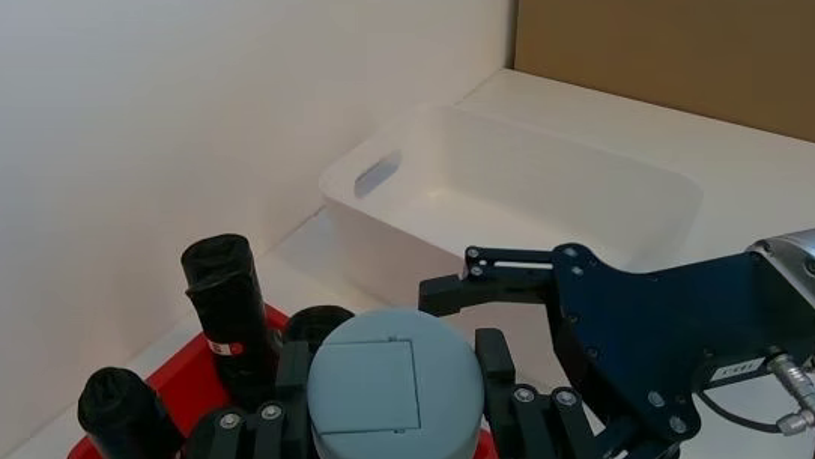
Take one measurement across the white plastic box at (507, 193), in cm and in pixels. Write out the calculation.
Actual size ≈ 30.8 cm
Edges: (331, 219), (665, 170)
Apparent size = √((665 − 331)² + (219 − 170)²) = 338 px
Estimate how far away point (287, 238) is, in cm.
67.1
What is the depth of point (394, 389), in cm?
16.5
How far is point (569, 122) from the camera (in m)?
0.815
